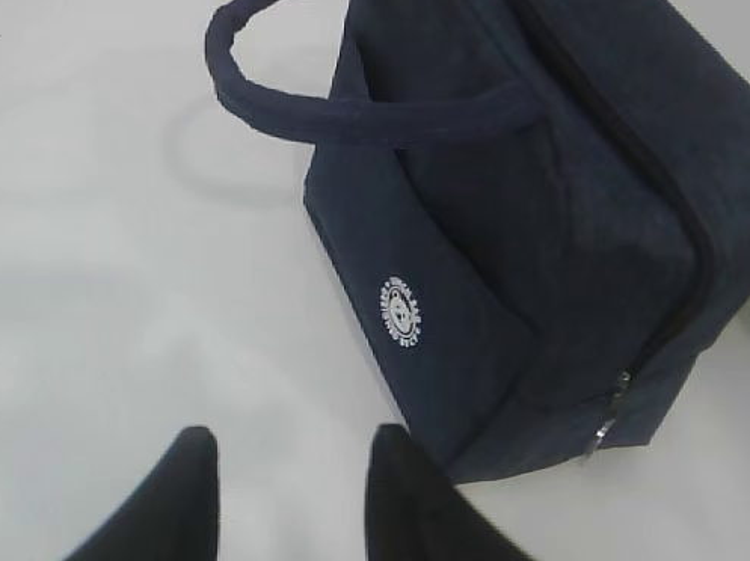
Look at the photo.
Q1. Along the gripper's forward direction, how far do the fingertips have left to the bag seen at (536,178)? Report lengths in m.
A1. Estimated 0.158 m.

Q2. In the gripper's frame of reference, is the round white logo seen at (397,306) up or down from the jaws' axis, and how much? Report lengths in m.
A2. It's 0.067 m down in the gripper's frame.

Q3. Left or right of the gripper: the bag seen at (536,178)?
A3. Right, that's it.

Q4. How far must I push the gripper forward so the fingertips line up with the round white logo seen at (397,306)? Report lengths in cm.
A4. That'd be 23.0 cm.

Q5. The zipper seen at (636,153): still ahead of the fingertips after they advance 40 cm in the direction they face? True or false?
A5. False

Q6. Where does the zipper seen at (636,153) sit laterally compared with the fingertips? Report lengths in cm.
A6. 12.6 cm right, roughly.

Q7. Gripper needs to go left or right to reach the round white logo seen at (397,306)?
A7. Right.

